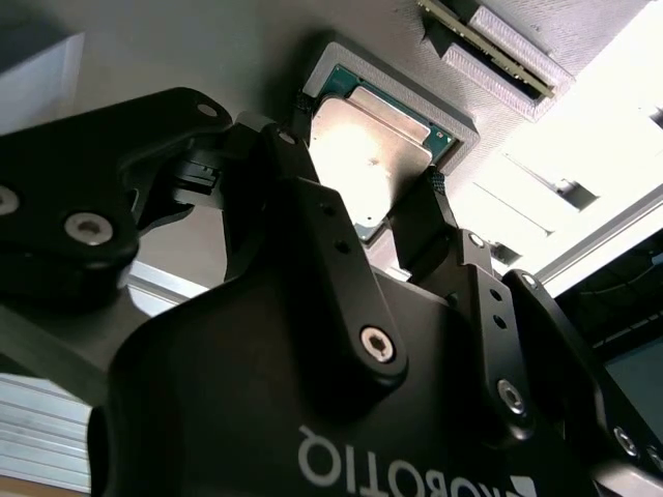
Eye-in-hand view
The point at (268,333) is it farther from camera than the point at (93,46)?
no
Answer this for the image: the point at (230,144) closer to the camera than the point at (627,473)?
no
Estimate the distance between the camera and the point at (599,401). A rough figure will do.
roughly 4 inches
